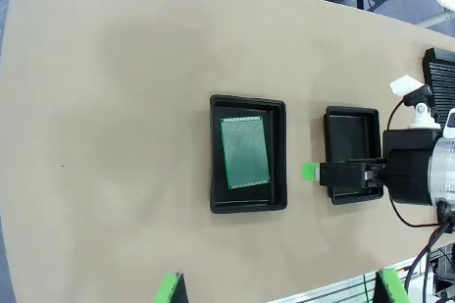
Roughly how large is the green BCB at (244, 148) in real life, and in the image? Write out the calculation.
Physical span ≈ 11.7 cm
Endpoints: (241, 118), (249, 185)
Span in pixels = √((249 - 241)² + (185 - 118)²) = 67 px
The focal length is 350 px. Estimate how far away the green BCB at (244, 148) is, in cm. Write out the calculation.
Depth = focal length × physical span / span in pixels = 350 × 11.7 / 67 = 61.1 cm
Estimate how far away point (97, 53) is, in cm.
48.4
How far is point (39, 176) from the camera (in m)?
0.443
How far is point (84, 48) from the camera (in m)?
0.474
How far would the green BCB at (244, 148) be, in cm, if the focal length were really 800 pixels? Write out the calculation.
Depth = focal length × physical span / span in pixels = 800 × 11.7 / 67 = 139.7 cm
